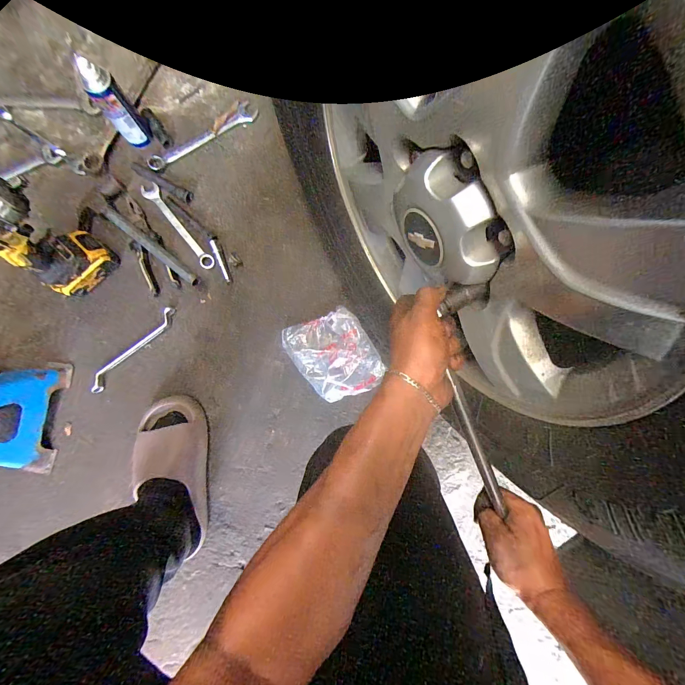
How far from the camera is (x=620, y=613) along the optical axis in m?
0.267

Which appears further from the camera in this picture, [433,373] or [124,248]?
[124,248]

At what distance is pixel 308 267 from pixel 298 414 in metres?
0.306

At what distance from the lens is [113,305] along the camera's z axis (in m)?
0.661

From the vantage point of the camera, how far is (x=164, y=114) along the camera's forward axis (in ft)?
2.225

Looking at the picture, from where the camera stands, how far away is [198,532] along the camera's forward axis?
529mm

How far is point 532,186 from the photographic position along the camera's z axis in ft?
0.679

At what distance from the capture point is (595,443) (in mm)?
260

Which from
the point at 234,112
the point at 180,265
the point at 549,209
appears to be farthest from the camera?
the point at 234,112

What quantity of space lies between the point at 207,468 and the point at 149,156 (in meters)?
0.645

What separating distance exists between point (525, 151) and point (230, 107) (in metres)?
0.717

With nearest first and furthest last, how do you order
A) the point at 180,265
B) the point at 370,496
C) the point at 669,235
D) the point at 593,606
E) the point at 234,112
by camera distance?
the point at 669,235
the point at 370,496
the point at 593,606
the point at 180,265
the point at 234,112

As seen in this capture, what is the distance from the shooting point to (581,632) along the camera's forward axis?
0.279m

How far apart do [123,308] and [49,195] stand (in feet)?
1.032

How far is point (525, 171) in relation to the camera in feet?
0.680

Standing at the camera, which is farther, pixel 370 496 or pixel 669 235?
pixel 370 496

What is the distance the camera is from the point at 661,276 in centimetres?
16.9

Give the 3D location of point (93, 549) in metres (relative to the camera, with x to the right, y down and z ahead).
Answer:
(-0.248, 0.207, 0.316)

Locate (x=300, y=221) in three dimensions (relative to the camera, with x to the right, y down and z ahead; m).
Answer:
(-0.089, -0.258, 0.673)

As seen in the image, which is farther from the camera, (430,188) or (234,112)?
(234,112)

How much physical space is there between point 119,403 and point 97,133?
0.568 m

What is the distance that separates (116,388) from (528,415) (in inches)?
27.11

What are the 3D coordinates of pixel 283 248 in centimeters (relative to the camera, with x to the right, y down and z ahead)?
(-12.7, -20.0, 67.4)
